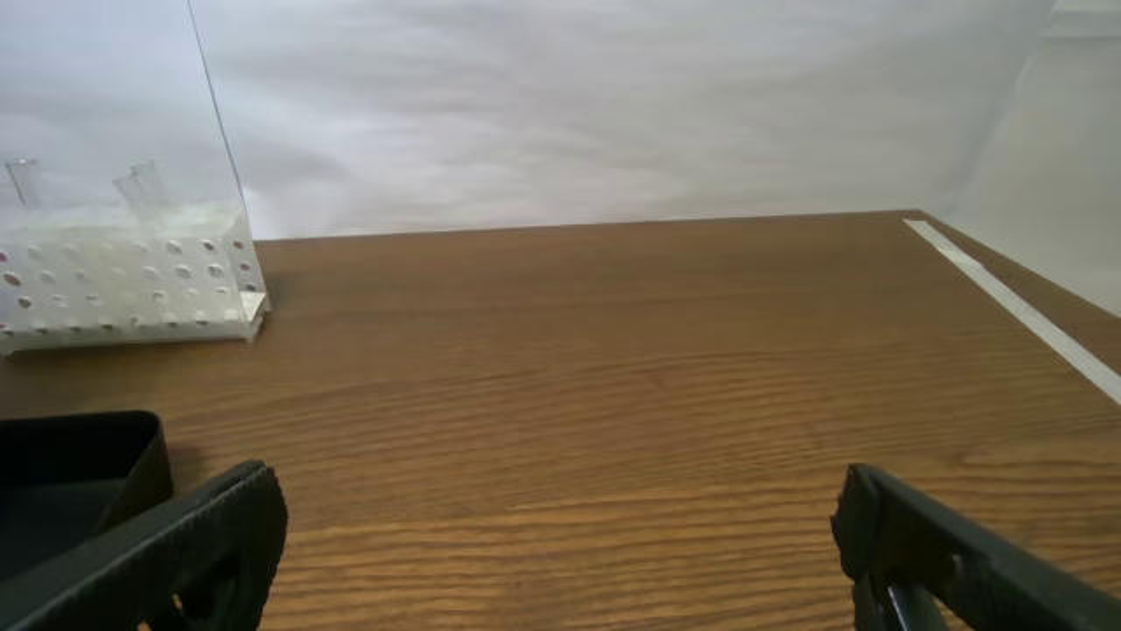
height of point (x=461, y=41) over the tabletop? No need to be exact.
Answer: Its height is 19 centimeters.
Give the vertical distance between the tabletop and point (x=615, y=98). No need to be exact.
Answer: It's 14 centimeters up.
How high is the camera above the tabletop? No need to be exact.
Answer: The camera is at 26 centimeters.
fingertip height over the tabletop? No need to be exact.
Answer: The tips are 18 centimeters up.
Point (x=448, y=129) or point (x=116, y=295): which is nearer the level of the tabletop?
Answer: Point (x=116, y=295) is lower.
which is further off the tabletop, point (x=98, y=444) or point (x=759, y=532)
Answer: Point (x=98, y=444) is higher.
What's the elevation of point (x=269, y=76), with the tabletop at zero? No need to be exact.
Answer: Its height is 16 centimeters.
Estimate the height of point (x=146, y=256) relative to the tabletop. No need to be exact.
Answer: Its height is 7 centimeters.
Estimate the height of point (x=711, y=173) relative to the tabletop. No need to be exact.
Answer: Its height is 6 centimeters.
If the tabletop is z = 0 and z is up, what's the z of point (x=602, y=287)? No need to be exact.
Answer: It's 0 centimeters up.
